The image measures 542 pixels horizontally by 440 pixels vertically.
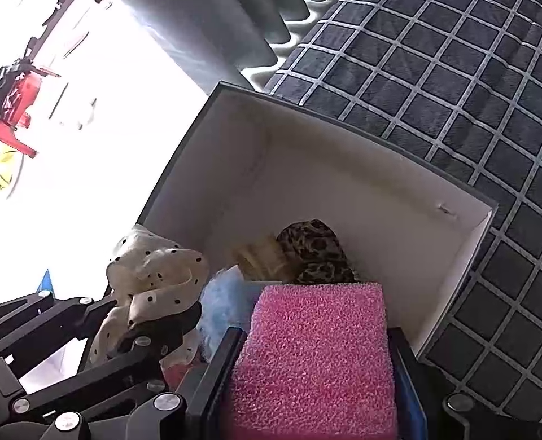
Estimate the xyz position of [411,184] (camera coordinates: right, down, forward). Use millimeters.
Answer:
(95, -25, 221)

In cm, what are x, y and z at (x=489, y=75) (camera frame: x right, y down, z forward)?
(19.8, -14.1, 25.8)

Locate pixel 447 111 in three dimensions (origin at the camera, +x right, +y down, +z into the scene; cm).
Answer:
(15.3, -10.0, 26.9)

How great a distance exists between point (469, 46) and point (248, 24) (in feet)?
2.375

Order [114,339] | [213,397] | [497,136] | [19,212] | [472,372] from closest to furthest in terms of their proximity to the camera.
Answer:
[213,397] → [114,339] → [472,372] → [497,136] → [19,212]

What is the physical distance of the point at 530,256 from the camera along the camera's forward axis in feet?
0.726

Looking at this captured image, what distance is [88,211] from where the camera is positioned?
4.143 ft

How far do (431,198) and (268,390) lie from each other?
0.604ft

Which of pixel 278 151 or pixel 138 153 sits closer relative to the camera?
pixel 278 151

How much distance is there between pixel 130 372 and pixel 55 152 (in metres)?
1.732

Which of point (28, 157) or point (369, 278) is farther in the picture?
point (28, 157)

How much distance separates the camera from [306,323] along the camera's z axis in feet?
0.366

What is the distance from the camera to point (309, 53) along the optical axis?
0.339 meters

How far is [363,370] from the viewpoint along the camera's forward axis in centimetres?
8.9

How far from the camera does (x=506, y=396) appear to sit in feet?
0.677

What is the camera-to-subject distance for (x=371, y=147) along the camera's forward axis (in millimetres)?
208

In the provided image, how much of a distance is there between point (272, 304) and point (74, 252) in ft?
4.571

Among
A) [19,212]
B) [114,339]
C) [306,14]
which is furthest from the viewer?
[19,212]

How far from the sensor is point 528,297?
21.6 centimetres

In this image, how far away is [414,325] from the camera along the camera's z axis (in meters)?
0.246

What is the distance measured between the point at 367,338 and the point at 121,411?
91 mm

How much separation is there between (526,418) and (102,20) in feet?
7.464
